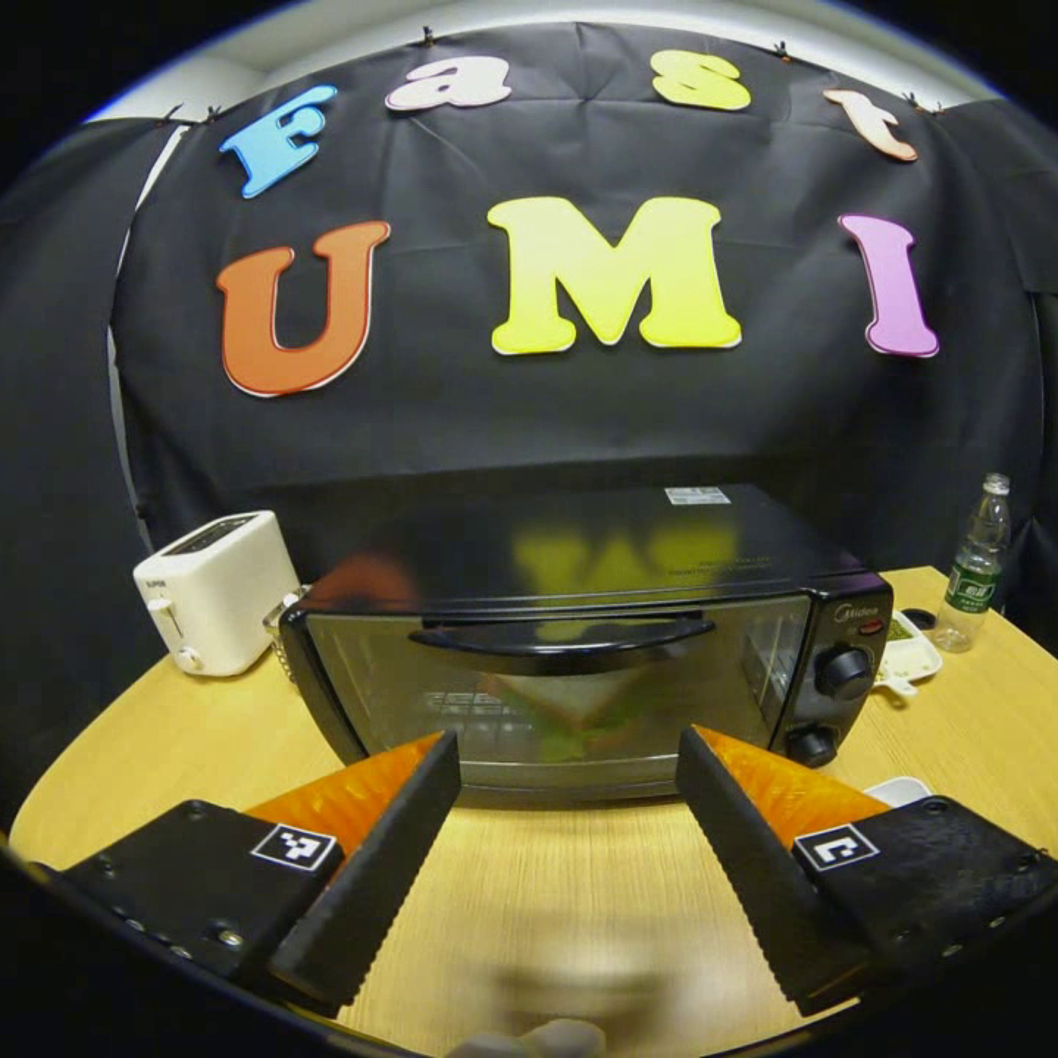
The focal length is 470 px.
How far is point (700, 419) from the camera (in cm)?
57.0
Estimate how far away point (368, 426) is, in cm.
55.3
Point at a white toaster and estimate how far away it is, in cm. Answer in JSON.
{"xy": [219, 578], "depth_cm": 37.4}
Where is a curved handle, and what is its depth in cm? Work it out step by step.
Pixel: (519, 648)
Edges: (443, 653), (690, 641)
Size in pixels = √((690 − 443)² + (653 − 641)²) = 247 px
Physical size ≈ 10.7 cm
Distance = focal length × physical size / size in pixels = 470 × 10.7 / 247 = 20.4 cm
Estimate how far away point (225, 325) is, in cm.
48.1
